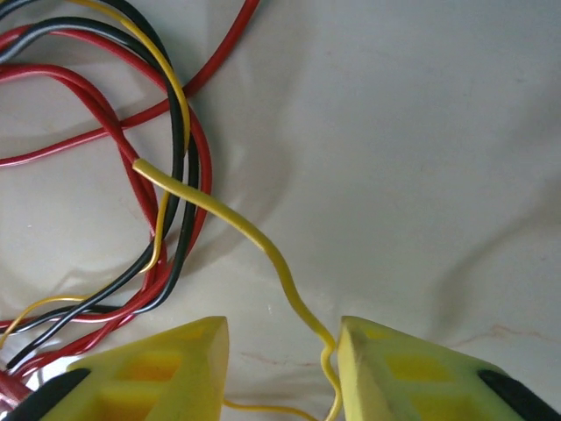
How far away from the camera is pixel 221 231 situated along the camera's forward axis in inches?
4.46

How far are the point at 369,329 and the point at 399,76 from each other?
0.06 metres

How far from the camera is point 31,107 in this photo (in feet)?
0.40

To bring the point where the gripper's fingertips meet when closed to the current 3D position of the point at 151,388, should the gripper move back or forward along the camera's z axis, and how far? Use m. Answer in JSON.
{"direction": "back", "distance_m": 0.034}

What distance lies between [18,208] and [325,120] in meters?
0.13

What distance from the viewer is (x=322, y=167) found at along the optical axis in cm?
9.8

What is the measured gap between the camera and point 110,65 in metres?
0.11

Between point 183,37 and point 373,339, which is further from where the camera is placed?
point 183,37

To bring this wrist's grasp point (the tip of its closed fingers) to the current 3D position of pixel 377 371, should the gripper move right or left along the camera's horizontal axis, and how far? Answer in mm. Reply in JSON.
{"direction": "right", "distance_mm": 17}

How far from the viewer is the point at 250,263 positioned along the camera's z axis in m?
0.11

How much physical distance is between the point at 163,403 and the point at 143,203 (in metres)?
0.07

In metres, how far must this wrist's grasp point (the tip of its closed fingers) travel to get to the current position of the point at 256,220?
0.04

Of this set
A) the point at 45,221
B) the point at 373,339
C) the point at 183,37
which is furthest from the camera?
the point at 45,221

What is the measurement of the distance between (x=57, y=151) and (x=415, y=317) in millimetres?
133

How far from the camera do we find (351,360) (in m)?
0.08

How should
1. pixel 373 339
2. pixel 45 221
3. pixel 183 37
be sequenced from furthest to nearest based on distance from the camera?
pixel 45 221 > pixel 183 37 > pixel 373 339

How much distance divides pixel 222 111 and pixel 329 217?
45 mm

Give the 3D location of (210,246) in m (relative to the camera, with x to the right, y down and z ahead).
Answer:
(-0.023, 0.012, 0.116)

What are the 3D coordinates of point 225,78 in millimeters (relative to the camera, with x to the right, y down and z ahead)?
(-15, -38, 99)

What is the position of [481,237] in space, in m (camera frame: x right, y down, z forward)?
(0.054, 0.007, 0.091)

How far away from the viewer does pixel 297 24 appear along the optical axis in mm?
90

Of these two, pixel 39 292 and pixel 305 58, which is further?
pixel 39 292

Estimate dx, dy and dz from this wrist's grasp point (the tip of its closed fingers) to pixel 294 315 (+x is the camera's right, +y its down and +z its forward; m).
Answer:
(0.004, 0.001, 0.020)

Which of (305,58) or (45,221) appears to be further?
(45,221)

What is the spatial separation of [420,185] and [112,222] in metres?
0.10

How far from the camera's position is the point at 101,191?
0.402 ft

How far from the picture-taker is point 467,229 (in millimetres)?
92
